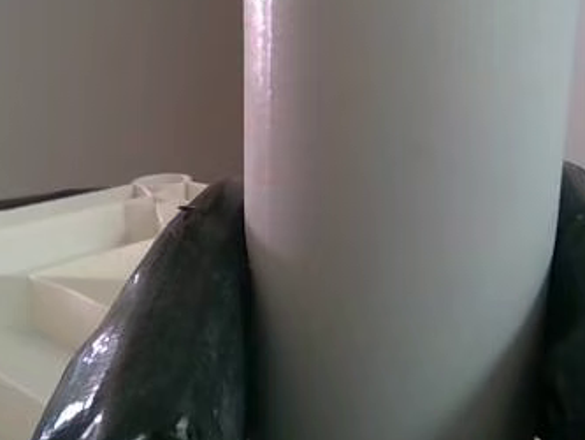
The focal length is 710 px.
<question>depth of the spot at 215,234
I need it in centimetres. Round it.</question>
<answer>7</answer>
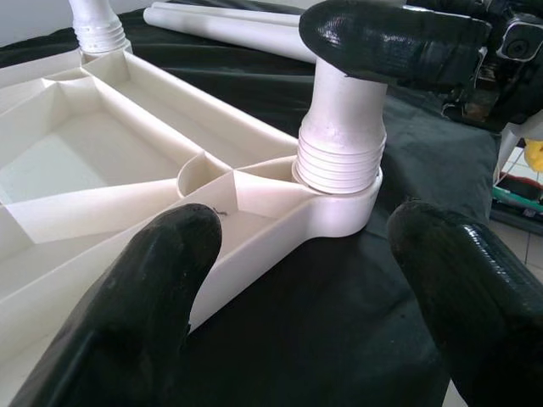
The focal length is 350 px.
<question>depth of the spot at 467,387
I need it in centimetres. Round it.</question>
<answer>7</answer>
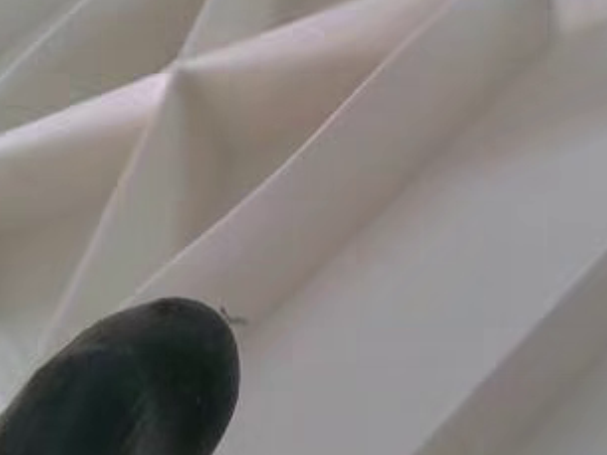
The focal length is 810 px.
<question>depth of the spot at 213,326
I need it in centimetres. Round it.</question>
<answer>9</answer>
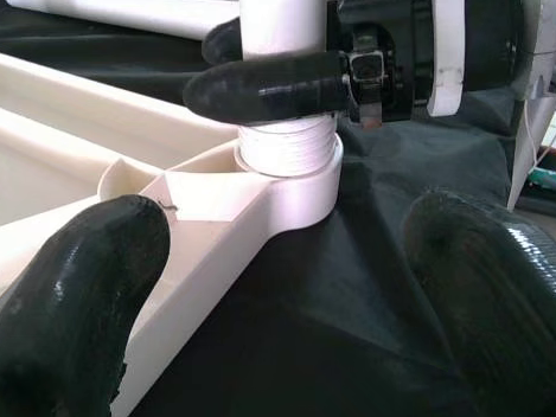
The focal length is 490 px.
<question>depth of the spot at 130,206
I need it in centimetres. Round it.</question>
<answer>9</answer>
